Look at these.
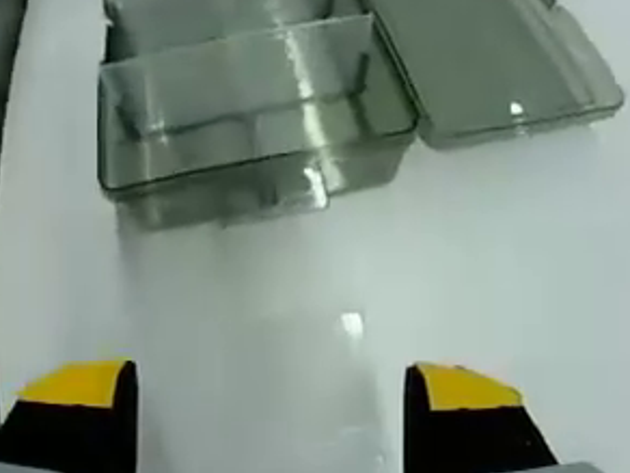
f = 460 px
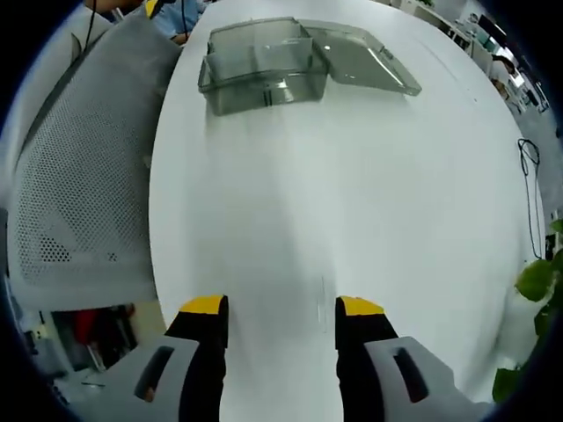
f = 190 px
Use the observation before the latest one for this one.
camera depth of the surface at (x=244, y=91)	0.194 meters
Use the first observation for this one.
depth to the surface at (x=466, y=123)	0.176 meters
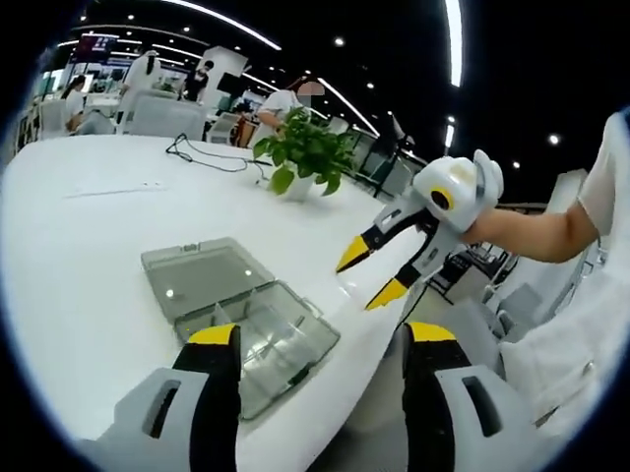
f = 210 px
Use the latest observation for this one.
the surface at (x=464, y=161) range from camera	0.154 meters
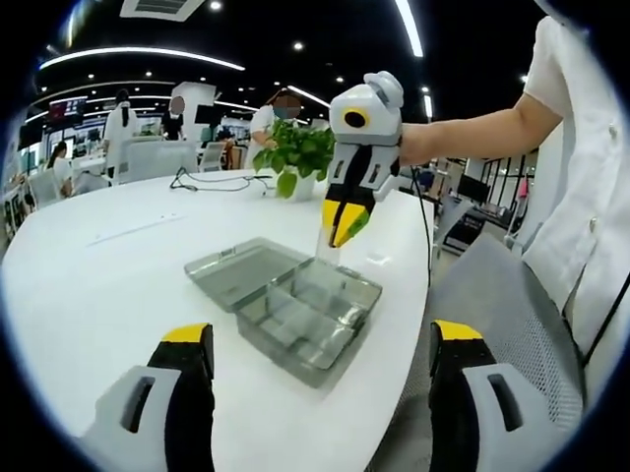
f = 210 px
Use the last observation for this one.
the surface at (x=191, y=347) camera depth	0.071 meters
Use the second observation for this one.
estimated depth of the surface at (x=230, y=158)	0.154 meters
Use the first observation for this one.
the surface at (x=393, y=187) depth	0.197 meters
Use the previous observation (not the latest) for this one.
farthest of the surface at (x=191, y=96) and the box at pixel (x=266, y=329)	the surface at (x=191, y=96)
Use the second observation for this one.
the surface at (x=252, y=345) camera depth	0.123 meters
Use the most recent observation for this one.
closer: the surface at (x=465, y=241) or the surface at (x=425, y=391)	the surface at (x=425, y=391)
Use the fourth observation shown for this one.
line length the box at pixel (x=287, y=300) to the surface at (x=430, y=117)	5.582 meters
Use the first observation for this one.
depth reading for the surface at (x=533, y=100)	0.186 meters
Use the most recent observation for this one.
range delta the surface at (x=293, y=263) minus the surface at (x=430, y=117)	-3.685 meters
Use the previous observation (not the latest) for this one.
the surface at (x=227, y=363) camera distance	0.070 meters
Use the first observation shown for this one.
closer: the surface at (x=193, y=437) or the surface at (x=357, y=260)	the surface at (x=193, y=437)
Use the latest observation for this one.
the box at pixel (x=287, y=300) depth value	0.221 meters
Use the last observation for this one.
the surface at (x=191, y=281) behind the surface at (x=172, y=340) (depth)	0.195 meters
